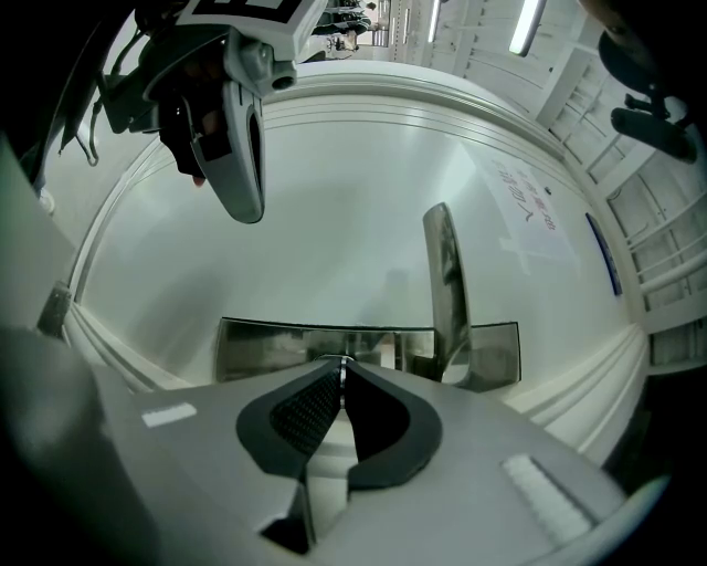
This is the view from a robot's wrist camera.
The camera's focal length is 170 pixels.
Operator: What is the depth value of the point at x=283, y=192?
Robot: about 21.4 centimeters
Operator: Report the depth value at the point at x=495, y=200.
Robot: about 21.4 centimeters
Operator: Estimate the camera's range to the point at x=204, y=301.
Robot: about 16.0 centimeters
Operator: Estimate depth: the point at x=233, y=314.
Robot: about 15.5 centimeters
